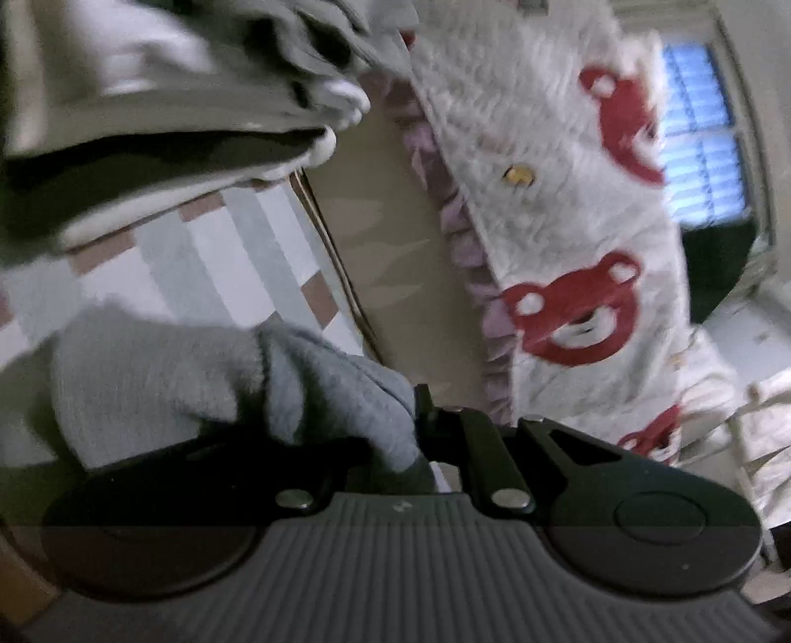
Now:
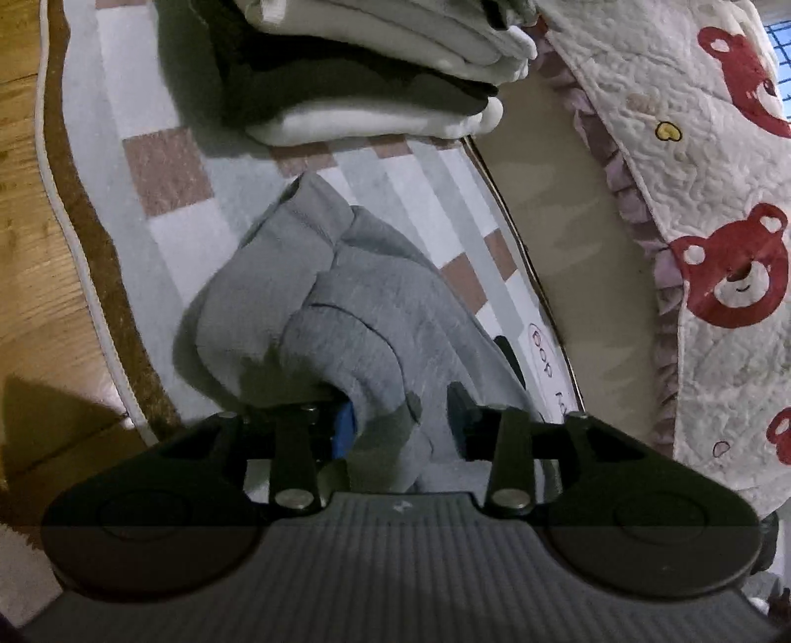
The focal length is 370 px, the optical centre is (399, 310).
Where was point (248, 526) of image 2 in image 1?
on the gripper
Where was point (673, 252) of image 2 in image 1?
[506, 301]
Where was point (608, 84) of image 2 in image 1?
[458, 121]
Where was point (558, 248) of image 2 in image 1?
[385, 286]
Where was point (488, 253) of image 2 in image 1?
[305, 304]
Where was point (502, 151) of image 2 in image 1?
[331, 184]
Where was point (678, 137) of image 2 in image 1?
[529, 181]
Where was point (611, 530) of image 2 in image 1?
on the gripper
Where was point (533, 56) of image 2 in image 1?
[361, 108]
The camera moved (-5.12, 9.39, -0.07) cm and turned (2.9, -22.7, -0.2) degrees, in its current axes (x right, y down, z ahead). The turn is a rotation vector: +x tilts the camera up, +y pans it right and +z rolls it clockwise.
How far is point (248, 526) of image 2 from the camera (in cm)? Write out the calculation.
Match in image 1: it moves with the camera, so can't triangulate
Estimated depth ≈ 5.1 cm
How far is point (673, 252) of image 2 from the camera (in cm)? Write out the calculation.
Match in image 1: (506, 301)
Lens distortion: too large to triangulate
Estimated depth ≈ 41.2 cm
